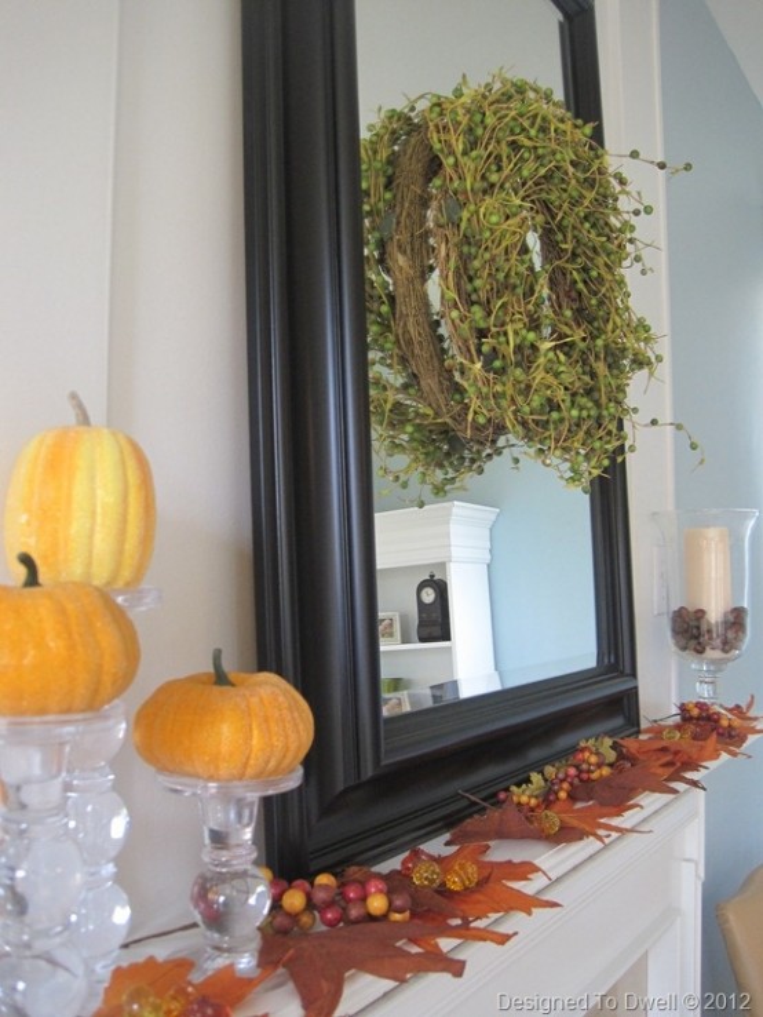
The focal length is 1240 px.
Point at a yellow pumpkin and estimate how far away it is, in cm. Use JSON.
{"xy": [225, 725], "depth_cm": 90.4}
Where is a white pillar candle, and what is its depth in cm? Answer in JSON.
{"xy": [707, 571], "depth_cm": 176.6}
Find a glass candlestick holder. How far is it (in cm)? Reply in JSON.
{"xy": [98, 841], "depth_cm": 87.9}
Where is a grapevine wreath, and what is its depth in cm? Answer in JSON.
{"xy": [499, 285], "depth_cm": 133.4}
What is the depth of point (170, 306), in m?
1.072
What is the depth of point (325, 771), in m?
1.087
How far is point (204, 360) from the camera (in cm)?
109.6
